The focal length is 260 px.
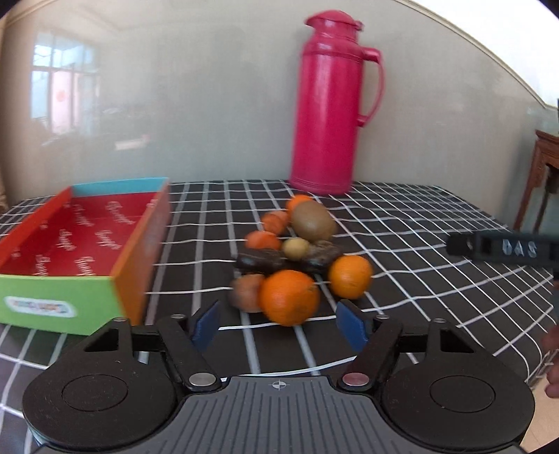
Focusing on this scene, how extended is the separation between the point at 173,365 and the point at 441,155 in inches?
32.61

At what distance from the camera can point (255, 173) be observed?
1.854 ft

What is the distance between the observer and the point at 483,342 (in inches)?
6.71

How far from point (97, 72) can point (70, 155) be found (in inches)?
7.88

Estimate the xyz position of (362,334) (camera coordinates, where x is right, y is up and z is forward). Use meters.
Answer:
(0.034, -0.038, 0.099)

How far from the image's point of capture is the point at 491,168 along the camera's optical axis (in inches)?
28.06

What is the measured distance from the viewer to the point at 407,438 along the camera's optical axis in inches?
1.49

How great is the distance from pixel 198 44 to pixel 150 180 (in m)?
0.333

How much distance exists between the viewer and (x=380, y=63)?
380mm

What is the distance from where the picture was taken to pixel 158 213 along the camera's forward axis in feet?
0.865

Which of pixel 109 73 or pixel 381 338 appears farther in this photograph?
pixel 109 73

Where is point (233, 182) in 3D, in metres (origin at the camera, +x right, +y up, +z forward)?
(-0.092, 0.116, 0.509)

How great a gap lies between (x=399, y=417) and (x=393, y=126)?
2.233 ft

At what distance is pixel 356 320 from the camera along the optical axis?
10.7 centimetres

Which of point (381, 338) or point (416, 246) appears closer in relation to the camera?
point (381, 338)

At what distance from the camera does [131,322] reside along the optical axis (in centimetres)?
15.8

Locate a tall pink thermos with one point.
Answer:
(332, 105)

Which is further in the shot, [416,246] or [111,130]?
[111,130]

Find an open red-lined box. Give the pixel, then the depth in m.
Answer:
[75, 241], 0.262 m

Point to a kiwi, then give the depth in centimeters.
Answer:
[313,221], 29.1 centimeters
